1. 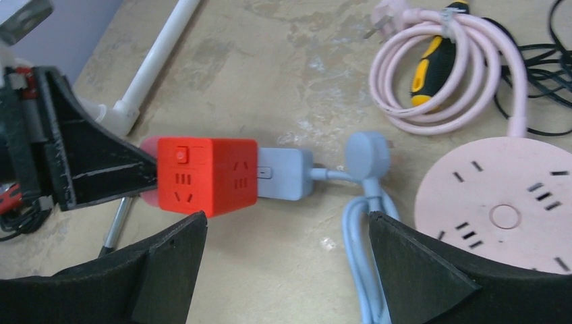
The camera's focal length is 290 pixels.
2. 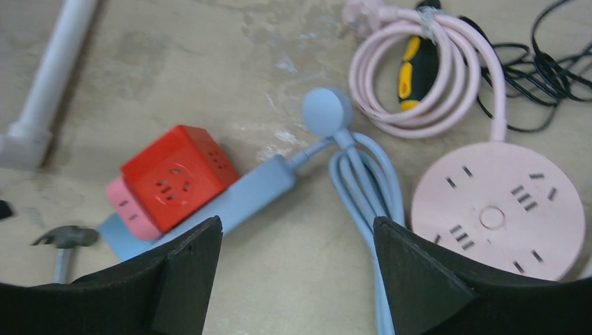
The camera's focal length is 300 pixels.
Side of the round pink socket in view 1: left.
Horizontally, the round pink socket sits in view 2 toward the right.
